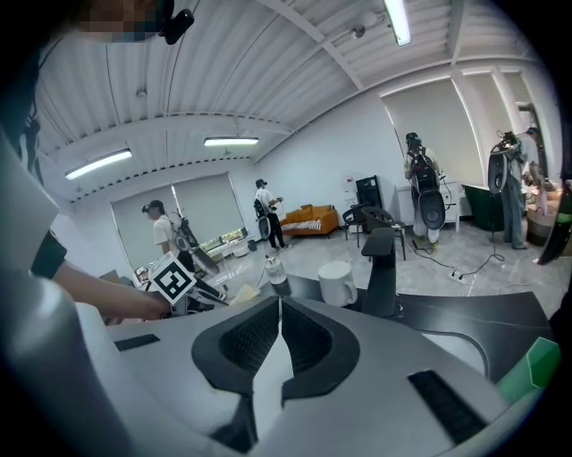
distance camera the point at (x=391, y=205)
In feet, please.
Answer: 7 ft
Has the point at (x=212, y=222) got more than 16 ft of space between it and the camera?
Answer: No
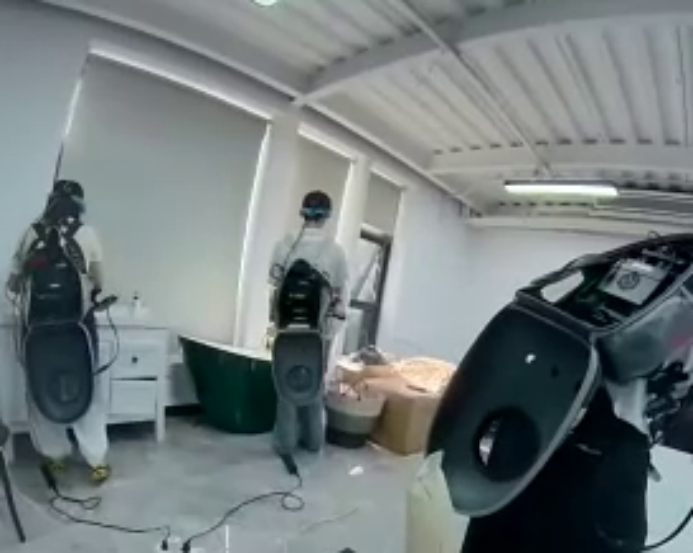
distance camera the point at (x=156, y=310)
In feet, please.
Answer: 9 ft
Has the point at (x=671, y=171) got more than 4 ft of space between it and the camera?
Answer: Yes
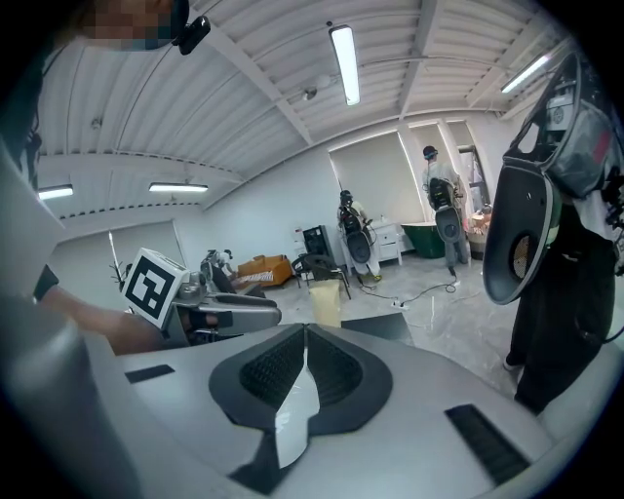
distance camera the point at (x=228, y=128)
In feet, please.
Answer: 5 ft
Has the point at (x=270, y=185) got more than 20 ft of space between it and the camera?
Answer: No
